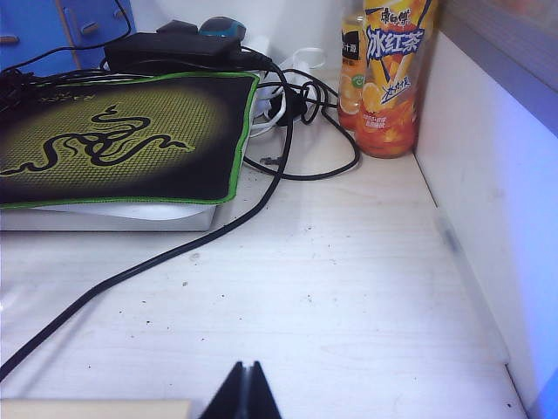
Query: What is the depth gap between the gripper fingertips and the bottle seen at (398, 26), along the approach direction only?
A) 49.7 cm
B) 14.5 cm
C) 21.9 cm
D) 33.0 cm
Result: D)
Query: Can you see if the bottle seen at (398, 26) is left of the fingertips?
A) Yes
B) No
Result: B)
